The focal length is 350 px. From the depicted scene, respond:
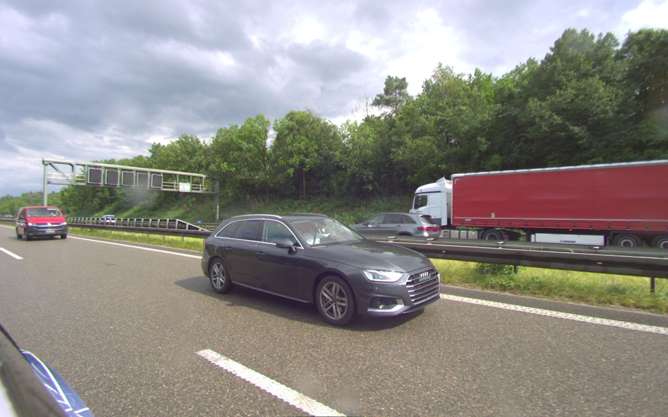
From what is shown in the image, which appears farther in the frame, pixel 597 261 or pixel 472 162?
pixel 472 162

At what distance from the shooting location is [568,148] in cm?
2877

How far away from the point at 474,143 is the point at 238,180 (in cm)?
3836

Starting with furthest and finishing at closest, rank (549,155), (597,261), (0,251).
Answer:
(549,155) → (0,251) → (597,261)

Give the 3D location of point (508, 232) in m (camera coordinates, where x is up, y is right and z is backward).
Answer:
(-0.84, 6.17, -11.93)

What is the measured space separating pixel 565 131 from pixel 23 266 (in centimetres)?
3891

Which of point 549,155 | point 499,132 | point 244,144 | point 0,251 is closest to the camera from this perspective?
point 0,251

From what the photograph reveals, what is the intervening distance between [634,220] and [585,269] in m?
12.8

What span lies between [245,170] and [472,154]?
129ft

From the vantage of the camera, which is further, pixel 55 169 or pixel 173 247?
pixel 55 169

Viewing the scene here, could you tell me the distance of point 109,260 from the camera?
1134 centimetres

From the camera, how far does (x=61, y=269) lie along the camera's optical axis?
31.0 feet

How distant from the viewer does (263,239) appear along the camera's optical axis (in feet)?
19.2

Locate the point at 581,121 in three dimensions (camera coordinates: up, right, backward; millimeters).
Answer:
(6888, 20702, -28466)

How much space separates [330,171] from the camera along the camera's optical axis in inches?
1952

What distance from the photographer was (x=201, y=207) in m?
67.3

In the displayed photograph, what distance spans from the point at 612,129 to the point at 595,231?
16669 mm

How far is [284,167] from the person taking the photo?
170 feet

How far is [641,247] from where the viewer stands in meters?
7.45

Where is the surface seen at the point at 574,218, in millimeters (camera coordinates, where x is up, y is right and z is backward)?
(-485, 11565, -16321)

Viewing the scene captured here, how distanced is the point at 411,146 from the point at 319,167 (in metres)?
14.5

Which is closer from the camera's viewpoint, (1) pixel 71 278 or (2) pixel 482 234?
(1) pixel 71 278

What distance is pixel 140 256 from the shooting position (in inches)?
470
